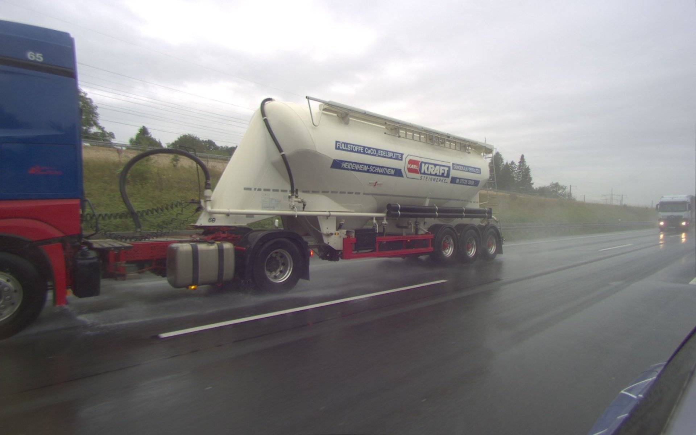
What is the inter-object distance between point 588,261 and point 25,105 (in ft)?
45.9

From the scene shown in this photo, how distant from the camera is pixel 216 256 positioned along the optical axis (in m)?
5.92

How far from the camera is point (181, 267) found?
21.0 feet

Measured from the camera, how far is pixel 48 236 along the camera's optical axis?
493 centimetres

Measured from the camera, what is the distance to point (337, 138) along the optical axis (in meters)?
7.58

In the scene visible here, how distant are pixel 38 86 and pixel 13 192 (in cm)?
129

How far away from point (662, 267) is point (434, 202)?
6.63 m

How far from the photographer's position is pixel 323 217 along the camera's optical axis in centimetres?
842

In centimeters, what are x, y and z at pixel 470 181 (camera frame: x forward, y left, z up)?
(1089, -385, 95)

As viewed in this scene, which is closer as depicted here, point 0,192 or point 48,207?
point 0,192

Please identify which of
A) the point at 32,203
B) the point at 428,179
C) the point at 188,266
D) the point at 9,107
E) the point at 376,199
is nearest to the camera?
the point at 9,107

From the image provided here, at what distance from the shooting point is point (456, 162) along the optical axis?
411 inches

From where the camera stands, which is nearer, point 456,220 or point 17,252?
point 17,252

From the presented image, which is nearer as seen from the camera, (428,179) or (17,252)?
(17,252)

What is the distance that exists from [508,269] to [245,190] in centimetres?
682

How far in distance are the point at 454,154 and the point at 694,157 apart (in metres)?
8.81

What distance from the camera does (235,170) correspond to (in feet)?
23.1

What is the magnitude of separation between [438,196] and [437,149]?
1.25 metres

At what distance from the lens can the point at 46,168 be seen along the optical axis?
4.46m

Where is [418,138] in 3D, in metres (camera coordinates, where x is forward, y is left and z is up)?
(9.70, -2.02, 1.95)

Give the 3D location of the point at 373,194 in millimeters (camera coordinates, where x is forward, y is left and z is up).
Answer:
(8498, -721, 439)

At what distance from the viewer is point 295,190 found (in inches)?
305

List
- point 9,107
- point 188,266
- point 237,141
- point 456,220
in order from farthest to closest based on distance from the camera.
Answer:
point 456,220 > point 237,141 > point 188,266 > point 9,107
